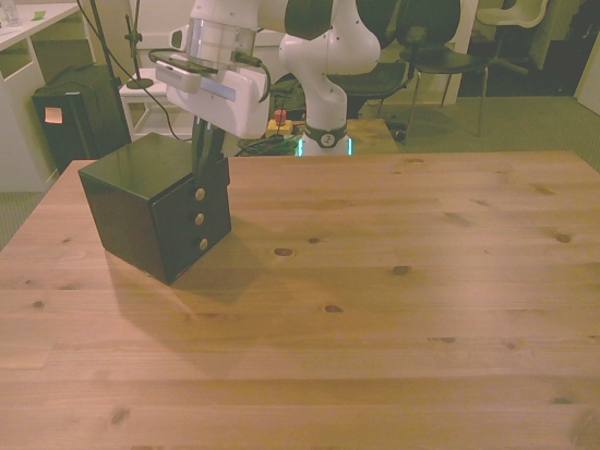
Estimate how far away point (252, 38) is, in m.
0.535
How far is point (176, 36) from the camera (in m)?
0.577
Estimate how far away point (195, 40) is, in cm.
52.4
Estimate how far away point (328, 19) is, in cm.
57.0
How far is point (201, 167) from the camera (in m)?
0.603
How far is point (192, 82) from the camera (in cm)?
59.0
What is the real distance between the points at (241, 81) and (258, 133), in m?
0.065
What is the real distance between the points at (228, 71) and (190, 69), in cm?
8.5
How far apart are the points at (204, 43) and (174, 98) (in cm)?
13.1
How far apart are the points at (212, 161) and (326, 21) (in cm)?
24.6
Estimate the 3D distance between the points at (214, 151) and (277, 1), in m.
0.217
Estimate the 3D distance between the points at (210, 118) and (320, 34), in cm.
19.4
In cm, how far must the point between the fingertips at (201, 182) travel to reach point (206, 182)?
1.0
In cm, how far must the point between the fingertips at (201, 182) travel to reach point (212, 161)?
4.1
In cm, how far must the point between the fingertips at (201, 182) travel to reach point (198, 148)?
5.2
